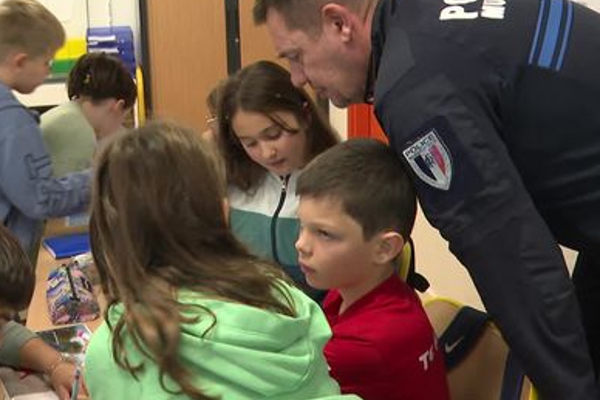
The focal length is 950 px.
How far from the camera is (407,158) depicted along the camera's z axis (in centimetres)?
138

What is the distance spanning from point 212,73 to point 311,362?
15.6 ft

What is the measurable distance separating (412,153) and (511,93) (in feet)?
0.59

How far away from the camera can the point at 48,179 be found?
251 centimetres

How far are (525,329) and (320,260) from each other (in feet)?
1.46

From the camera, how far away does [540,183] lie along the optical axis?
148 cm

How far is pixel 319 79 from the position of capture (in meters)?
1.64

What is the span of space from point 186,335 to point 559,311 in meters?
0.54

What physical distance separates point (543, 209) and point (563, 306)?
0.22 meters

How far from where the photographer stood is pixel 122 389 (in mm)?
1118

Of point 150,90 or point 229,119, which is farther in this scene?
point 150,90

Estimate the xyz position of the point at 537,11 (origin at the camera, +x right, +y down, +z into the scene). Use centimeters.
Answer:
(36, -28, 146)

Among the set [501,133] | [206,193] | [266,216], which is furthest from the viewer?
[266,216]

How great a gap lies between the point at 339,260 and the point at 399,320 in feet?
0.53

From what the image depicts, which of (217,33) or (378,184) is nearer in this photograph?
(378,184)

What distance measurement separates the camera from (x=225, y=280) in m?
1.18

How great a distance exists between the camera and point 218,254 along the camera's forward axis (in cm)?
123

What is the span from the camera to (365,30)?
1.58 meters

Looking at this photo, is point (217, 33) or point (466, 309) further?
point (217, 33)

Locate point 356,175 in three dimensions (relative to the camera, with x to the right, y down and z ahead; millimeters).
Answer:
(96, -43, 1639)

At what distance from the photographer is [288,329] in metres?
1.14

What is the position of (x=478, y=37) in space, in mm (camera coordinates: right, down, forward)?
(260, -237, 1404)

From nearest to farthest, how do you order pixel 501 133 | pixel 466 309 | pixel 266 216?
pixel 501 133
pixel 466 309
pixel 266 216
